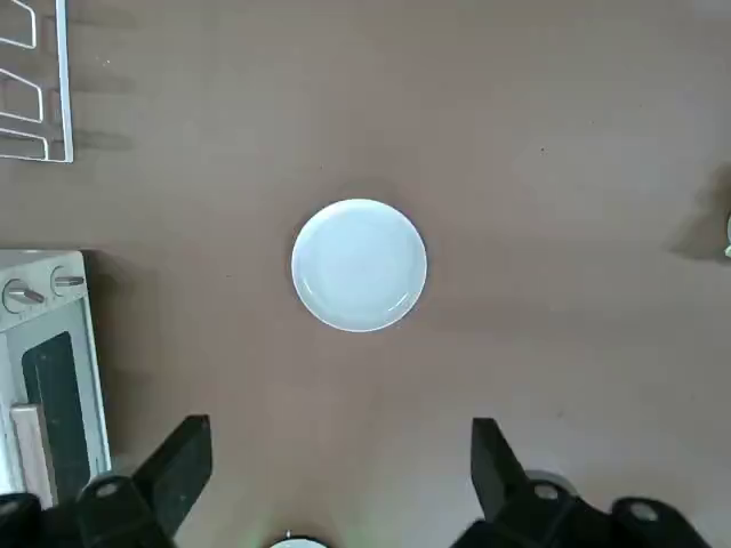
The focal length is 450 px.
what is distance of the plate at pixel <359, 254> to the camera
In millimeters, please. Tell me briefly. Close to 616 millimetres.
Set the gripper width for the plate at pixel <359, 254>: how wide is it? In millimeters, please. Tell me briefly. roughly 186 millimetres
